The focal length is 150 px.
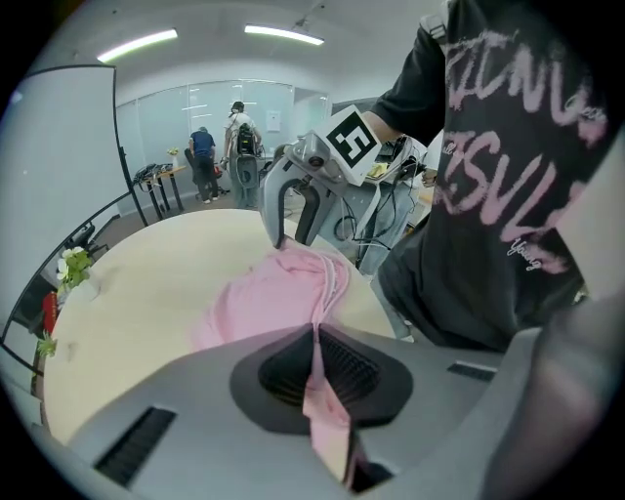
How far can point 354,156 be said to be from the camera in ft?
0.538

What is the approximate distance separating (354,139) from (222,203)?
9.456ft

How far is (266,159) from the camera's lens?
6.942 ft

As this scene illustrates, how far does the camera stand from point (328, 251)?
37.3 centimetres

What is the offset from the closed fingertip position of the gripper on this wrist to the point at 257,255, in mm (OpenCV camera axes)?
(-139, -45, 220)

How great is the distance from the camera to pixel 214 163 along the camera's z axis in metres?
2.266

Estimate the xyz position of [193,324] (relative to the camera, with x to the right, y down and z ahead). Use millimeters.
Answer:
(-193, 118, 184)

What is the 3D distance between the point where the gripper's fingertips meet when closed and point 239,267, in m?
0.238

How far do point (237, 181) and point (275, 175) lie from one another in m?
2.334

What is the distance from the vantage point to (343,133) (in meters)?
0.143

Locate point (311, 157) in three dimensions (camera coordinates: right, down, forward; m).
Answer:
(-0.003, -0.112, 0.157)

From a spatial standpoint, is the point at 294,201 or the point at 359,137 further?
the point at 294,201

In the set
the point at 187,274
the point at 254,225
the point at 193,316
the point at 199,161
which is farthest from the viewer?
the point at 199,161

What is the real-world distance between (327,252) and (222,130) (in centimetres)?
354.5

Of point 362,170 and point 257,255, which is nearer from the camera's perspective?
point 362,170

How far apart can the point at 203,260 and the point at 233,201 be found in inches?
103.02

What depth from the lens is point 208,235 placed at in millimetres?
384

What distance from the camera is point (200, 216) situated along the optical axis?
0.477m

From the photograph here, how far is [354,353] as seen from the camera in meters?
0.067

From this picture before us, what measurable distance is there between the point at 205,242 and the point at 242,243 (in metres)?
0.116

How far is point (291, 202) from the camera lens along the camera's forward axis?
2.532 metres

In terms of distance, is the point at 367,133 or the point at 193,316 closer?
the point at 367,133

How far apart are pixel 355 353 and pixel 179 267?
1.322 ft

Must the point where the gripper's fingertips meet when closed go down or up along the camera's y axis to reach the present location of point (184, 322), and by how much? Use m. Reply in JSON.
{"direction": "down", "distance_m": 0.065}

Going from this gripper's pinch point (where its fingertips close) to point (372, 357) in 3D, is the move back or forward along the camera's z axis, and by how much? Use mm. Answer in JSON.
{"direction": "back", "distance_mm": 52}

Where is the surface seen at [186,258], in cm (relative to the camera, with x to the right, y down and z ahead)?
(-32.3, 1.7, 30.4)

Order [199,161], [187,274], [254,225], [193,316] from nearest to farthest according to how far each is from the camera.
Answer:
1. [193,316]
2. [187,274]
3. [254,225]
4. [199,161]
